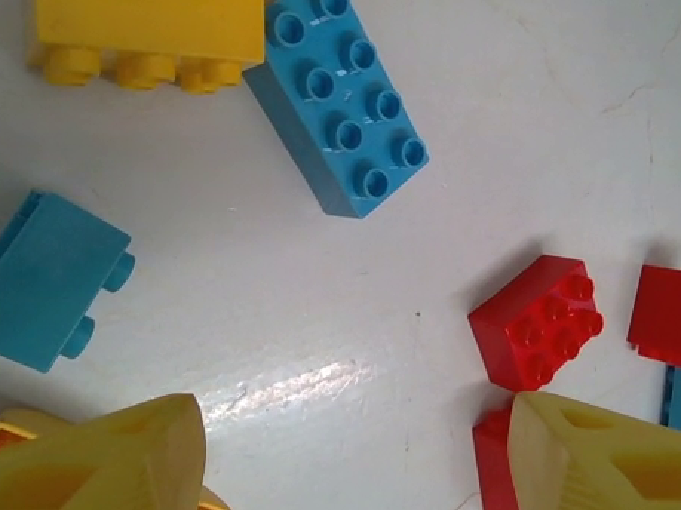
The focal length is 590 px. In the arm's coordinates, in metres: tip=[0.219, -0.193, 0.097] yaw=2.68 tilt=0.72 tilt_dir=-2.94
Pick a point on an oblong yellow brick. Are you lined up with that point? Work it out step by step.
Oblong yellow brick: pixel (146, 37)
Spot straight below the gripper: (188, 327)
Offset right in the image: about -0.019 m
Offset up in the image: about 0.069 m
Image right, in the arm's axes = (cos(yaw), sin(yaw)) = (cos(2.68), sin(2.68)) = (-0.895, 0.445)
Image up, in the arm's axes = (-sin(yaw), cos(yaw)) = (-0.445, -0.895)
Move = offset right * image right + offset up * image up = -0.019 * (-0.895, 0.445) + 0.069 * (-0.445, -0.895) = (-0.014, -0.070) m
Target = tip + move = (0.219, -0.193) + (-0.014, -0.070) = (0.205, -0.263) m
Distance to move = sqrt((-0.014)^2 + (-0.070)^2) = 0.071 m
Lined up (within 0.02 m)? 0.071 >= 0.02, so no
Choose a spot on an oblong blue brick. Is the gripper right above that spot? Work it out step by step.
Oblong blue brick: pixel (339, 97)
Spot straight below the gripper: (188, 327)
Offset right in the image: about 0.037 m
Offset up in the image: about 0.063 m
Image right, in the arm's axes = (cos(yaw), sin(yaw)) = (cos(2.68), sin(2.68)) = (-0.895, 0.445)
Image up, in the arm's axes = (-sin(yaw), cos(yaw)) = (-0.445, -0.895)
Move = offset right * image right + offset up * image up = 0.037 * (-0.895, 0.445) + 0.063 * (-0.445, -0.895) = (-0.061, -0.040) m
Target = tip + move = (0.219, -0.193) + (-0.061, -0.040) = (0.158, -0.233) m
Distance to move = sqrt((-0.061)^2 + (-0.040)^2) = 0.073 m
Lined up (within 0.02 m)? 0.073 >= 0.02, so no
